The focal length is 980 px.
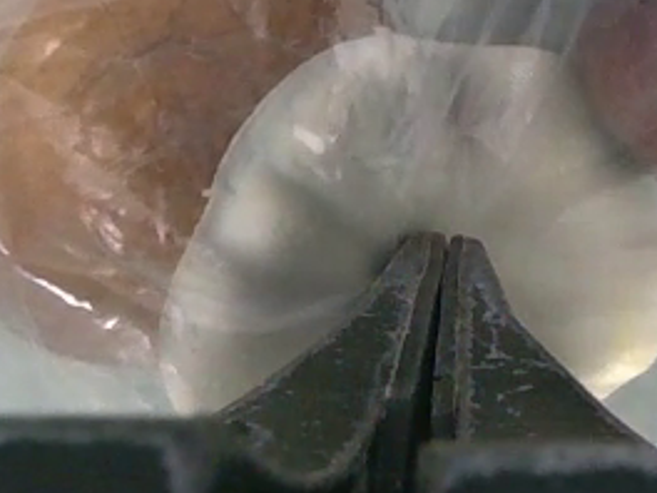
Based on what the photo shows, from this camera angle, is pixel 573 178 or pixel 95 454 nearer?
pixel 95 454

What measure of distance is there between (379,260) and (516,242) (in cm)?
2.3

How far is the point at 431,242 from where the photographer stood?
139 millimetres

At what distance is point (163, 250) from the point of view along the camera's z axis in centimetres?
13.3

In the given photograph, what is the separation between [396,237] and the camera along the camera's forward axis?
145 millimetres

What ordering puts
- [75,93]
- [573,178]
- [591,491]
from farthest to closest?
[573,178]
[75,93]
[591,491]

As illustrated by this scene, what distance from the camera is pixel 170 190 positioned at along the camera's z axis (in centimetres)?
13.2

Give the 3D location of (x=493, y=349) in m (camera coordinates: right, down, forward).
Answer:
(0.017, 0.010, 0.098)

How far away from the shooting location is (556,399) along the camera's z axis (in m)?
0.086

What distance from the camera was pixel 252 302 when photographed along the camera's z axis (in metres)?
0.135

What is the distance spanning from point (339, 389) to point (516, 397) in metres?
0.016

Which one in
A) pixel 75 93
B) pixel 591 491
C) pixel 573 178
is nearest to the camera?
pixel 591 491

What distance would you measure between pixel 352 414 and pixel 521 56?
0.086 meters

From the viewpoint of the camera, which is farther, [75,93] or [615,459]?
[75,93]

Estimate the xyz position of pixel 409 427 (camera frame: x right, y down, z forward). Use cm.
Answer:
(0.7, 1.5, 8.4)

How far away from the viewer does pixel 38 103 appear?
13.1 centimetres

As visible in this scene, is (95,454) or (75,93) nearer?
(95,454)

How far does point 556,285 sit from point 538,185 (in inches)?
0.65

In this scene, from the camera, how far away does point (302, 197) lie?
0.448 ft

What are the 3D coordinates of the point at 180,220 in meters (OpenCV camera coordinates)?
(-0.019, -0.004, 0.133)

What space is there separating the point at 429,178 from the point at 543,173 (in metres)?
0.020

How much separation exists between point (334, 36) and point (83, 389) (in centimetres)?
7.0

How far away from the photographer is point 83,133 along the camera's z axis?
13.1 cm
